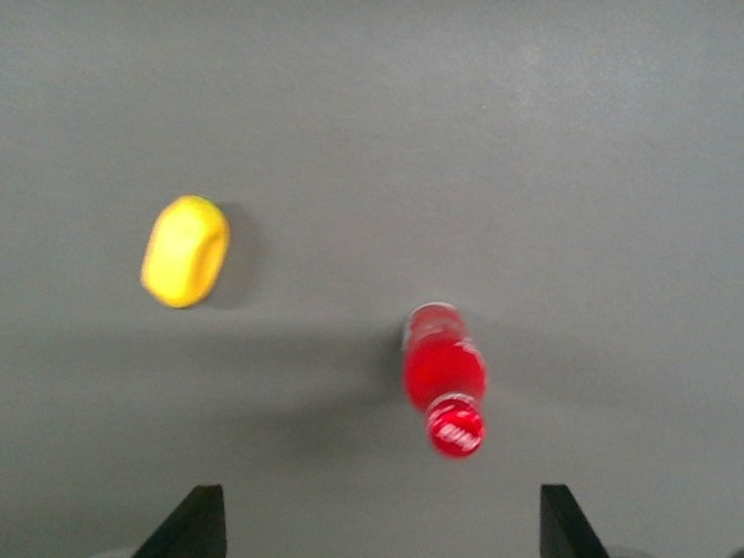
lateral correction for the red cap at (454, 418): 0.03 m to the right.
gripper advance needed to reach the red cap at (454, 418): 0.09 m.
